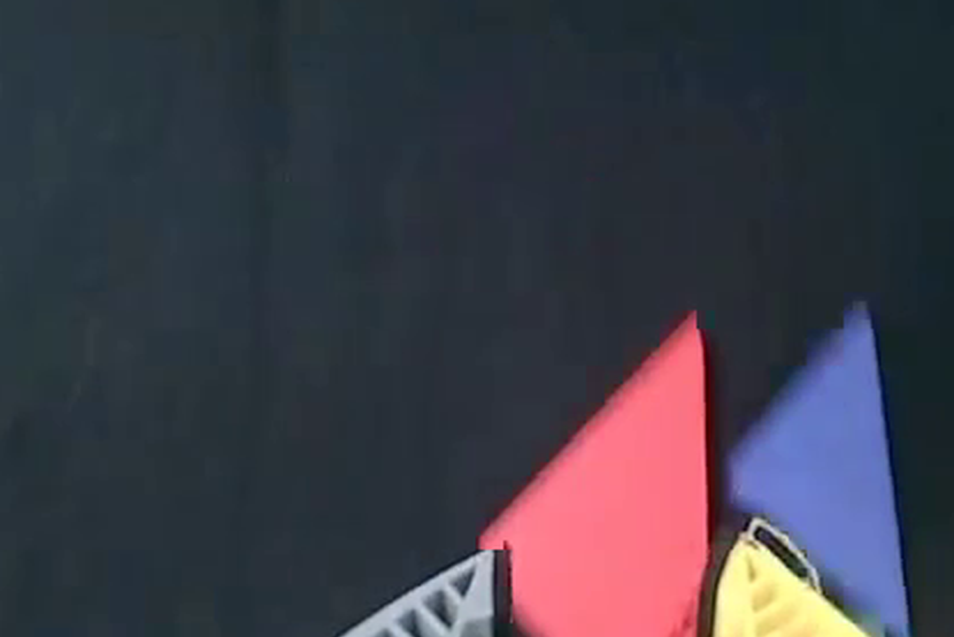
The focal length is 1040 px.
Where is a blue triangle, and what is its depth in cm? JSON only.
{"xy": [828, 465], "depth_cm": 21.6}
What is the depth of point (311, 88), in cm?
24.3
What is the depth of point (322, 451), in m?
0.224
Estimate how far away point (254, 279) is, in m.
0.235
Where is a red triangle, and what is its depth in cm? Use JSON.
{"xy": [621, 530], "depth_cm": 21.7}
